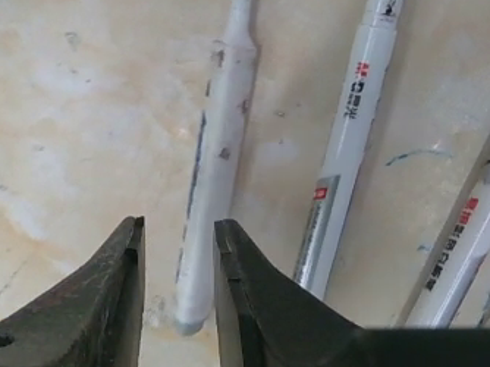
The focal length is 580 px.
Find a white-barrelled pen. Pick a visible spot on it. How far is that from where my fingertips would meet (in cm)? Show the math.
Where the fingertips would meet: at (182, 225), depth ≈ 14.9 cm
White-barrelled pen: at (233, 57), depth ≈ 16.2 cm
Forward = object depth - fingertip depth = 16.2 - 14.9 = 1.3 cm
Right of the fingertips ≈ 1.4 cm
Down from the fingertips ≈ -4.5 cm
Straight-line distance = sqrt(forward^2 + right^2 + down^2) = sqrt(1.3^2 + 1.4^2 + (-4.5)^2) = 4.9 cm
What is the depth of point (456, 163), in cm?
15.8
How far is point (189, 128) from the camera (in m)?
0.176
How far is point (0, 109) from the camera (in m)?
0.192
